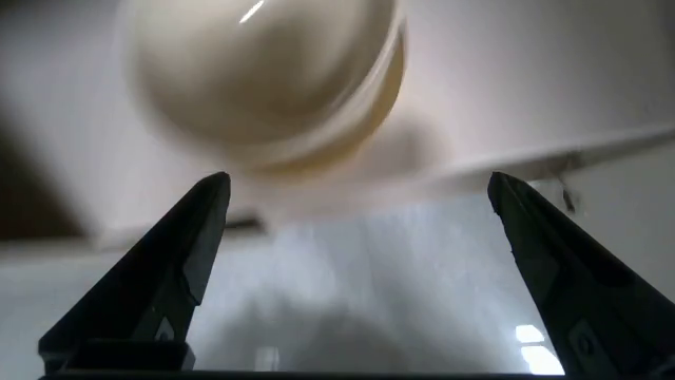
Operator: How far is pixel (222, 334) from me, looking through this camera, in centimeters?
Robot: Roughly 68.0 centimeters from the viewpoint.
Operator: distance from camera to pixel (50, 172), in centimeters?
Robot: 27.3 centimeters.
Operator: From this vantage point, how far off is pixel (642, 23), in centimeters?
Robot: Estimated at 18.3 centimeters.
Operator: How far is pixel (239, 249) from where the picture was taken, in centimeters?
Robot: It's roughly 68.0 centimeters from the lens.
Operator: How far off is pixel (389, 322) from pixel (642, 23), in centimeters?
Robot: I'd say 52.2 centimeters.
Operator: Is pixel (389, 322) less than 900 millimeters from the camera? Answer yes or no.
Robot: yes
